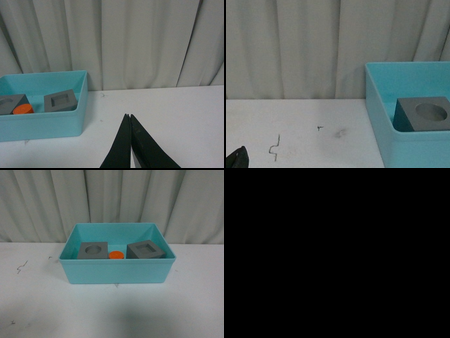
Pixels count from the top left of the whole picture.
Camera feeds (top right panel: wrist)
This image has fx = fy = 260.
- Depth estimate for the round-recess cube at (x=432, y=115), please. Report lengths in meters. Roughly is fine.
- 0.44 m
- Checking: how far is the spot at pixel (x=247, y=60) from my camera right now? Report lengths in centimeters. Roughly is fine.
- 55 cm
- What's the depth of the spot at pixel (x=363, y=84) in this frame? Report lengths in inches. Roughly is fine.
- 24 in
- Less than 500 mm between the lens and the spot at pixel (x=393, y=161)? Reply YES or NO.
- YES
